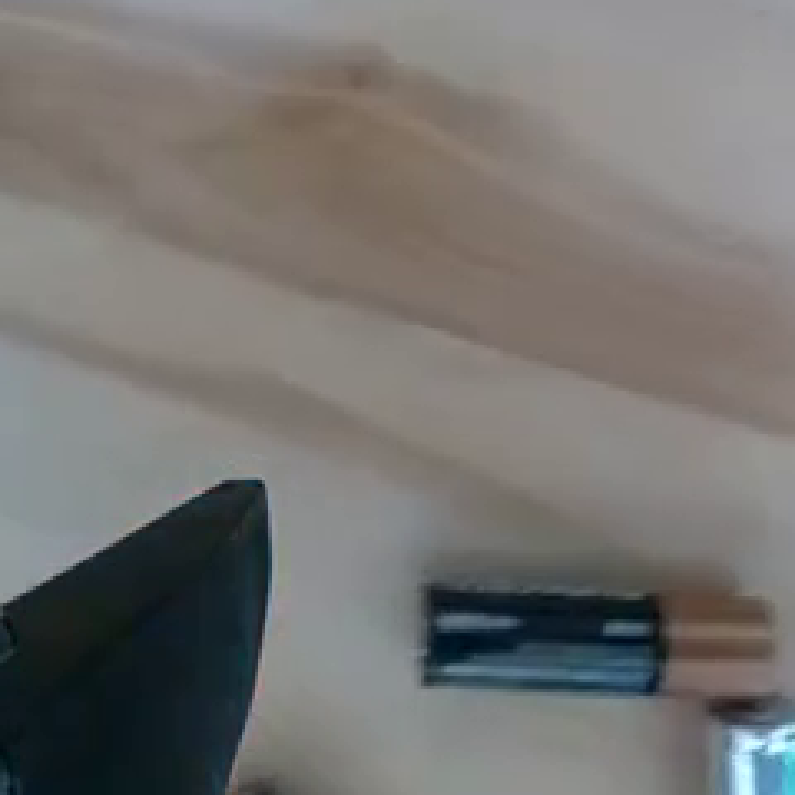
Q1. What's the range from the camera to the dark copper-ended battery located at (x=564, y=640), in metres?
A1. It's about 0.147 m away.

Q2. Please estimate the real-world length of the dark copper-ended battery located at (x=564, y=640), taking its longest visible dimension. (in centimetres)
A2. I make the dark copper-ended battery located at (x=564, y=640) about 5.0 cm.

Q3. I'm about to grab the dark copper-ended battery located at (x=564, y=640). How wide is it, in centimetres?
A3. Around 1.3 cm, I'd say.

